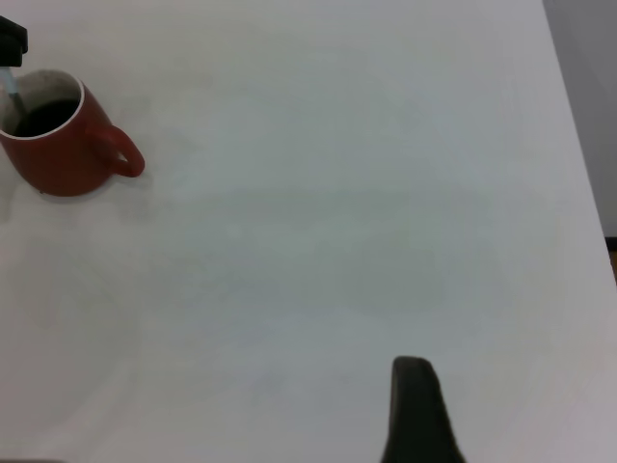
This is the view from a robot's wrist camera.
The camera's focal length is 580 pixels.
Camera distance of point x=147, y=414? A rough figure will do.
45 cm, roughly.
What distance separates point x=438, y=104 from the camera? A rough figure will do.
Around 60 cm.
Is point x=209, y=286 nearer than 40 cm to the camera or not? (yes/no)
No.
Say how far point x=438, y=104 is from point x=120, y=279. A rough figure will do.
Around 36 cm.
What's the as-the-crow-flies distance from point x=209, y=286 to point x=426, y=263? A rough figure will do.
19 cm
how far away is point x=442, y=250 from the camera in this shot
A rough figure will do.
Its depth is about 52 cm.
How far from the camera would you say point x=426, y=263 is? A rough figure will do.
That's 52 cm.
